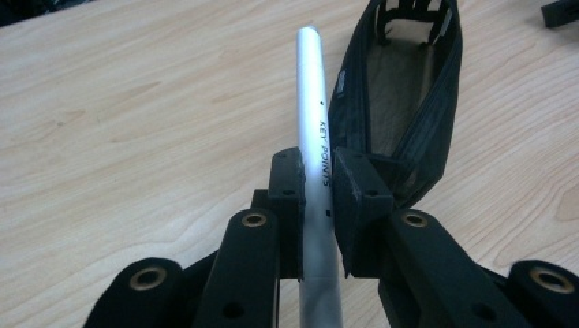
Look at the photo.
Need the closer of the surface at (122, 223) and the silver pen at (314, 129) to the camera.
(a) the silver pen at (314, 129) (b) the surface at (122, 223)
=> (a) the silver pen at (314, 129)
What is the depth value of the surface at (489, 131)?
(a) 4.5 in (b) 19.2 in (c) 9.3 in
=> (c) 9.3 in
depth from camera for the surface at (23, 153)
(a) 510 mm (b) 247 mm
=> (b) 247 mm
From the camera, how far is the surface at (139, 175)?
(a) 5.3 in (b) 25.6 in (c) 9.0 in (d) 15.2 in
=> (c) 9.0 in
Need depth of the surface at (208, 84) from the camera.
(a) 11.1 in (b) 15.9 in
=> (a) 11.1 in
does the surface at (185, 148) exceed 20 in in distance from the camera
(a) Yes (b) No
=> (b) No
